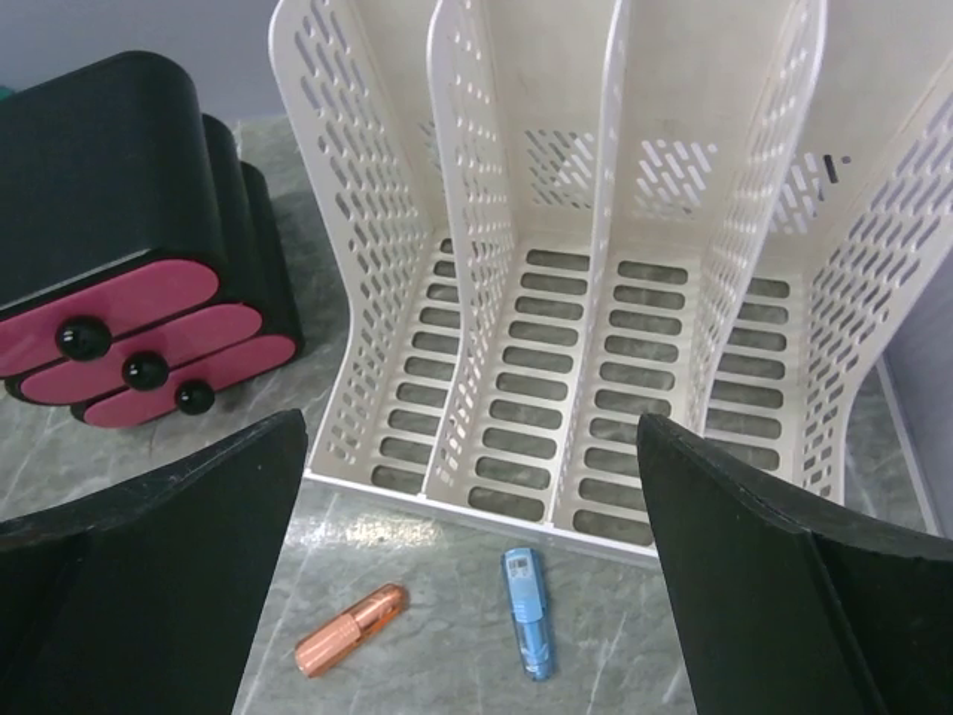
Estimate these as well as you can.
Suppose an object were set at the exact midpoint of the copper tube and the black knob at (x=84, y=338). Would it show up left of the copper tube in the image?
Yes.
In the camera's view, would moving the gripper a little to the left bring it sideways nearer to the black knob?
Yes.
If the robot collected items in top-down order as shown in the photo, which of the copper tube or the black knob would be collected earlier?
The black knob.
